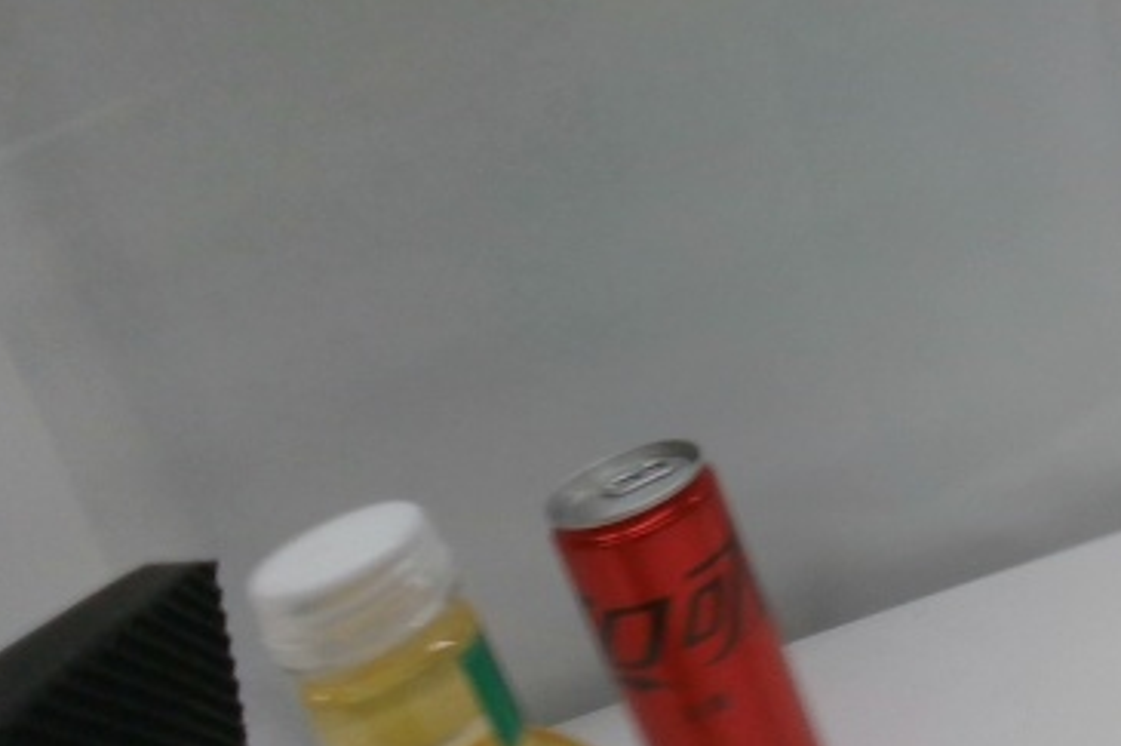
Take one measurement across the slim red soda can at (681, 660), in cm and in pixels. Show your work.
Real size ~ 5.1 cm
Edge pixels: (623, 684), (771, 624)
Size in pixels = sqrt((771 - 623)**2 + (684 - 624)**2) = 160 px
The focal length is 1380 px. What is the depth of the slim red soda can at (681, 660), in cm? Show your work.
Depth = focal length * real size / size in pixels = 1380 * 5.1 / 160 = 44.0 cm
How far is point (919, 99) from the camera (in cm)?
60.0
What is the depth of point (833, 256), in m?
0.611
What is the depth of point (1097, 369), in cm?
64.2
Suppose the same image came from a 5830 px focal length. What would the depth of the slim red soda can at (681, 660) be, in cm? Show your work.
Depth = focal length * real size / size in pixels = 5830 * 5.1 / 160 = 185.8 cm
